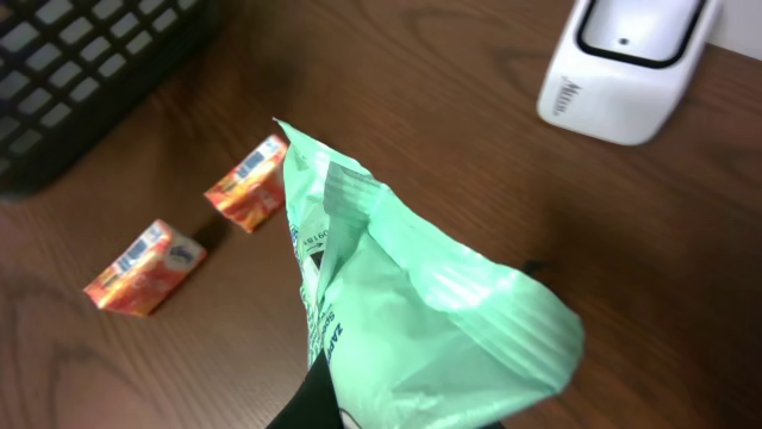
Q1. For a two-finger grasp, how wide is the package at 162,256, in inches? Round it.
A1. 2 inches

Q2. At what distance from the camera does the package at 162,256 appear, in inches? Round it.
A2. 12 inches

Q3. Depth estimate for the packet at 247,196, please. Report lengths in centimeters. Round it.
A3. 30 centimeters

